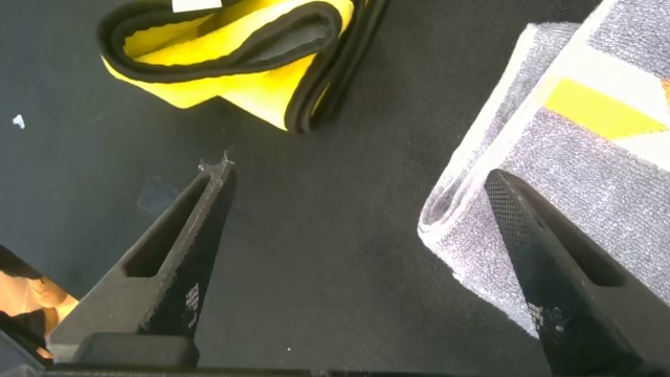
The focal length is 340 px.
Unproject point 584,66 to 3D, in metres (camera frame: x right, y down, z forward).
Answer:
(0.121, -0.060, 0.161)

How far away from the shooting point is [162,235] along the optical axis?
0.088m

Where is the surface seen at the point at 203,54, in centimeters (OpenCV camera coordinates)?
(-7.3, -7.8, 19.2)

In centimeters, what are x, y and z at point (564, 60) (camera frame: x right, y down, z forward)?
(11.4, -6.5, 16.5)

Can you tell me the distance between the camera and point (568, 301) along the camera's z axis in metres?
0.080

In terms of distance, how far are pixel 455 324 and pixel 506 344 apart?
3.2 cm

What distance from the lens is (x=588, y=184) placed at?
0.165 meters

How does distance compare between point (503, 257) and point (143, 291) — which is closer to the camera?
point (143, 291)

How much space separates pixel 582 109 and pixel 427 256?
0.390 feet

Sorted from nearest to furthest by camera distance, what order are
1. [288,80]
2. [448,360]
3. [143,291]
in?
[143,291]
[288,80]
[448,360]

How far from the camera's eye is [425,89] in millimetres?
213

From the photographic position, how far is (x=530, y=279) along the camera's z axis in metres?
0.098

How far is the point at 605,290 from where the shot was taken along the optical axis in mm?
76

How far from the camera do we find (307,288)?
259 mm

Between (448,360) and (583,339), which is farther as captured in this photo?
(448,360)

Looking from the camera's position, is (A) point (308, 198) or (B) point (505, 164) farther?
(A) point (308, 198)

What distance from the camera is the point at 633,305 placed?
0.237 feet

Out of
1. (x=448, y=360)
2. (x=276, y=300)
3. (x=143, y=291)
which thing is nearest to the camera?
(x=143, y=291)

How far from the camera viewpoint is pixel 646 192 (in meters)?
0.157

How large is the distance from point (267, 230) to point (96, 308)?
0.642 ft

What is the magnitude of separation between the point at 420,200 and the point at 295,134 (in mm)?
99

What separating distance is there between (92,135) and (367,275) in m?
0.283

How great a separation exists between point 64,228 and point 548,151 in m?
0.423
